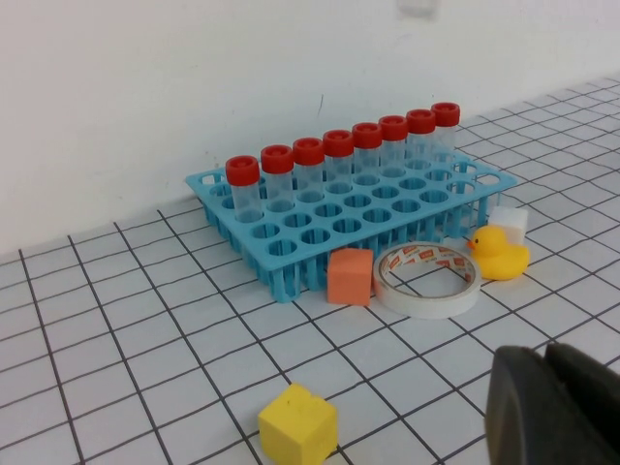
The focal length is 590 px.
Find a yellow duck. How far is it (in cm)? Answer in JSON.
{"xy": [502, 261], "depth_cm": 52.2}
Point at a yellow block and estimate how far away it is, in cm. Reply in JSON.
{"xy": [297, 426], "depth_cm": 34.7}
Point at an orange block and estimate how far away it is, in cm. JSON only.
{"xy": [350, 268], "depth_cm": 49.0}
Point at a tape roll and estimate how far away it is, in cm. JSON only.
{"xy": [401, 299], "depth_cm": 48.8}
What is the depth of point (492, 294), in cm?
51.3
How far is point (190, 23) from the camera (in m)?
0.607
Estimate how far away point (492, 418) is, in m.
0.114
